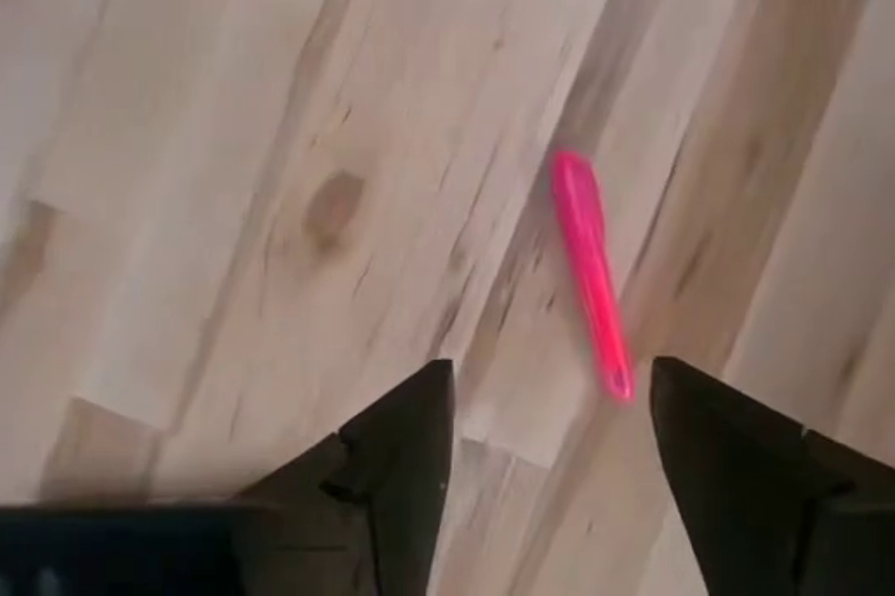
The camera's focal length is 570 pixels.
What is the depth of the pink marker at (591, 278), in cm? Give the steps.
Actual size ≈ 8.9 cm
Endpoints: (569, 151), (613, 398)
Size in pixels = sqrt((613 - 569)^2 + (398 - 151)^2) = 251 px
Distance from the camera = focal length * actual size / size in pixels = 570 * 8.9 / 251 = 20.2 cm
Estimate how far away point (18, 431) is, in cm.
21.1
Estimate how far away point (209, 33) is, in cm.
21.1
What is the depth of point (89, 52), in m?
0.212
